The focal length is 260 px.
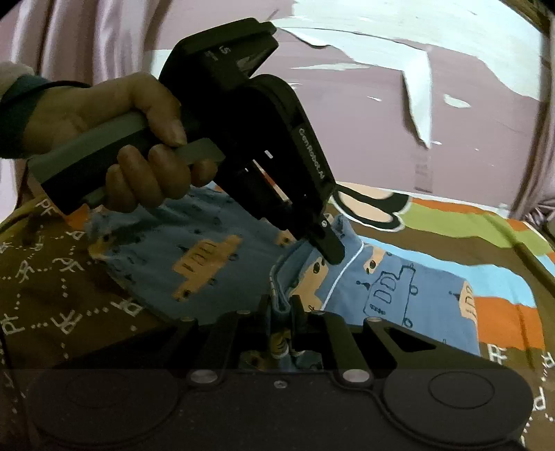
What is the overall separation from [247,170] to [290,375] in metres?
0.165

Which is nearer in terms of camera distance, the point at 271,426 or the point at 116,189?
the point at 271,426

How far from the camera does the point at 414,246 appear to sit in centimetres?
30.9

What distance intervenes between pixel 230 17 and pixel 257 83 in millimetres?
408

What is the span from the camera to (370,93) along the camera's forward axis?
404 mm

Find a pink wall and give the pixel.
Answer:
(382,121)

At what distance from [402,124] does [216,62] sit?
42.2 centimetres

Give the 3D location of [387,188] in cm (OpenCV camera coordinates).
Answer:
(21.6, -10.0, 49.6)

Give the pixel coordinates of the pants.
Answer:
[399,288]

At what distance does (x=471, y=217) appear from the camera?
0.367 meters

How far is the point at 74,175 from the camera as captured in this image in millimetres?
102

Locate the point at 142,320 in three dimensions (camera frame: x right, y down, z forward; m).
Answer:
(-0.114, 0.068, 0.184)

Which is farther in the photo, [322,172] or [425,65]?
[425,65]

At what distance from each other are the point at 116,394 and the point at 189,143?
13.8cm

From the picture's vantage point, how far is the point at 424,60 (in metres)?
0.348

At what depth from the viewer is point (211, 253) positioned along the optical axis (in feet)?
0.838

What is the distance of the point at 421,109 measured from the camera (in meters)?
0.394

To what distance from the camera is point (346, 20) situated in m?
0.334

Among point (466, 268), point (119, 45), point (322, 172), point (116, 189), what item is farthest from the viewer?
point (119, 45)
